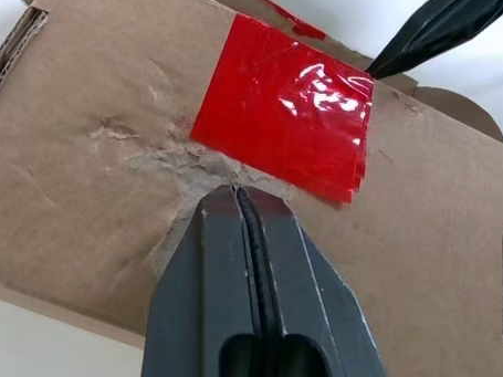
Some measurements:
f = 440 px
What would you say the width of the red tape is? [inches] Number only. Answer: 1.9
